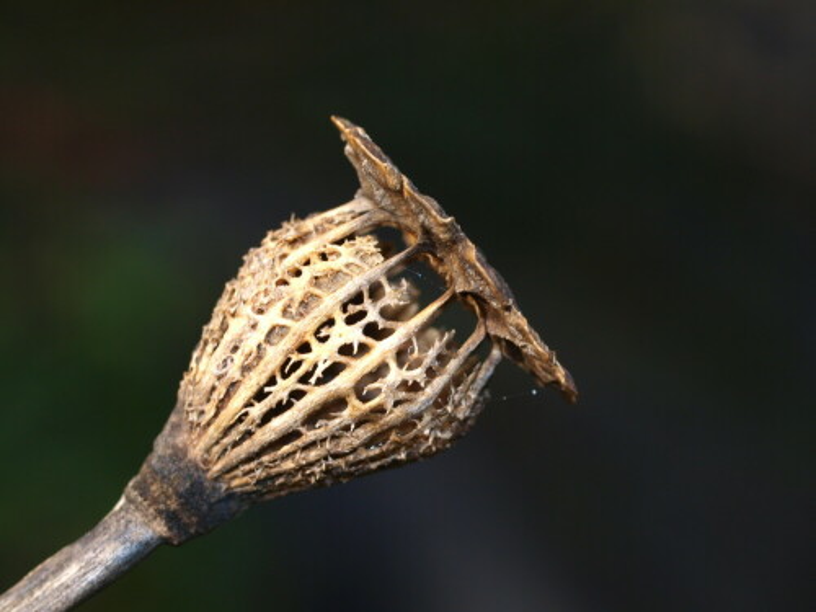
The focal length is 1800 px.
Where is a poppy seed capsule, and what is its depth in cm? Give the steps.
Location: (335, 358)
Opposite edges: (142, 508), (472, 243)
Span in pixels = sqrt((472 - 142)^2 + (508 - 243)^2) = 423 px
Actual span: about 2.7 cm
Distance = focal length * actual span / span in pixels = 1800 * 2.7 / 423 = 11.5 cm
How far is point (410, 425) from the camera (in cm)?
11.5
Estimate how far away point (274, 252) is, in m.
0.117
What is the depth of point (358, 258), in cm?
11.6
